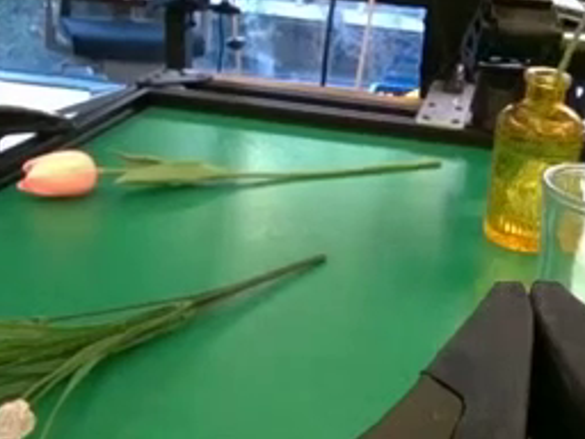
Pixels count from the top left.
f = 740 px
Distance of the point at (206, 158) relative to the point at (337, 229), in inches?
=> 6.9
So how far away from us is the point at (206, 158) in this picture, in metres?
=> 0.694
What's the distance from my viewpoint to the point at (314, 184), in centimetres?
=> 65.3
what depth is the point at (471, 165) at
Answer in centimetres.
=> 71.2
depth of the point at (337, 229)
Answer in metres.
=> 0.571
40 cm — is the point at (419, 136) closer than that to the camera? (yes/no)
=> no
